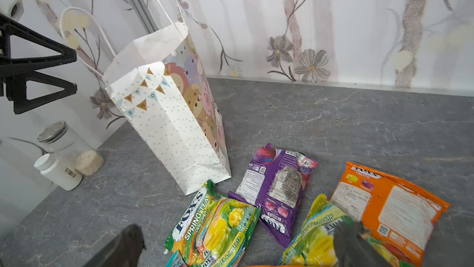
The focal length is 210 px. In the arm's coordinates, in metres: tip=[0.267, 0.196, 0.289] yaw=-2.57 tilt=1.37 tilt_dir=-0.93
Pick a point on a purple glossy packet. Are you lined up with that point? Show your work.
Purple glossy packet: pixel (276, 177)
Spot straight below the gripper: below the picture
Gap right in the picture ≈ 0.006 m
Gap up in the picture ≈ 0.187 m
Picture right, in the arm's axes = (cos(yaw), sin(yaw)) = (cos(-2.57), sin(-2.57)) = (-0.841, -0.541)
Picture up, in the arm's axes = (-sin(yaw), cos(yaw)) = (0.541, -0.841)
Move = gap right × picture right + gap up × picture up = 0.006 × (-0.841, -0.541) + 0.187 × (0.541, -0.841) = (0.096, -0.161) m
New position = tip + move = (0.267, 0.196) + (0.096, -0.161) = (0.363, 0.035) m
Distance to move = √(0.096² + (-0.161)²) = 0.187 m
Lined up (within 0.02 m)? 0.187 ≥ 0.02, so no
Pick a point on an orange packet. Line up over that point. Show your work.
Orange packet: pixel (397, 209)
Spot straight below the gripper: below the picture
Gap right in the picture ≈ 0.166 m
Gap up in the picture ≈ 0.111 m
Picture right, in the arm's axes = (cos(yaw), sin(yaw)) = (cos(-2.57), sin(-2.57)) = (-0.841, -0.541)
Picture up, in the arm's axes = (-sin(yaw), cos(yaw)) = (0.541, -0.841)
Move = gap right × picture right + gap up × picture up = 0.166 × (-0.841, -0.541) + 0.111 × (0.541, -0.841) = (-0.080, -0.183) m
New position = tip + move = (0.267, 0.196) + (-0.080, -0.183) = (0.187, 0.013) m
Distance to move = √((-0.080)² + (-0.183)²) = 0.200 m
Lined up before moving (within 0.02 m)? 0.200 ≥ 0.02, so no
